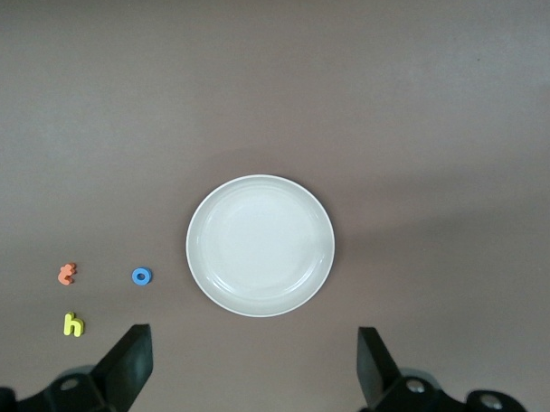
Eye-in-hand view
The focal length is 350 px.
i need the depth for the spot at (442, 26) I'd estimate 446 mm.
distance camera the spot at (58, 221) Roughly 484 mm.
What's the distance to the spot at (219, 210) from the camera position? 478 mm or so.
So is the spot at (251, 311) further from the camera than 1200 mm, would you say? no
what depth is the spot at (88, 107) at The spot at (88, 107) sits about 457 mm away.
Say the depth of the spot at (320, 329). About 517 mm from the camera.
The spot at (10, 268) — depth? Roughly 495 mm.
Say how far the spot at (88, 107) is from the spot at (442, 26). Roughly 472 mm in a straight line.
